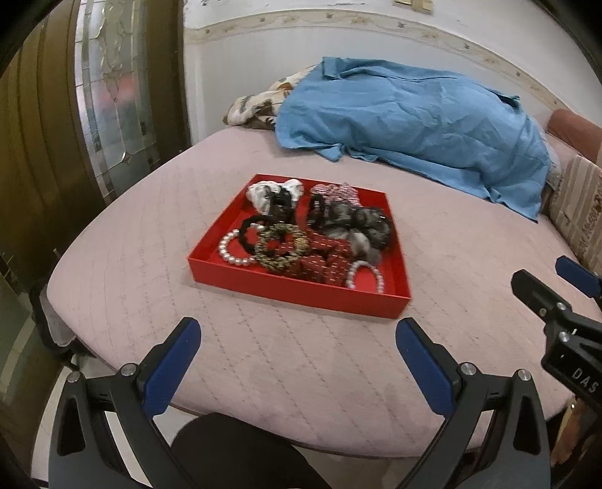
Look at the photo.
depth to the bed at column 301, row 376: 18.4 centimetres
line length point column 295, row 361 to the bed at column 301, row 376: 1.6 centimetres
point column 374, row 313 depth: 22.6 centimetres
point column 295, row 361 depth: 19.4 centimetres
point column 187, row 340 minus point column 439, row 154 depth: -45.7 centimetres
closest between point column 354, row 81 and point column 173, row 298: point column 173, row 298
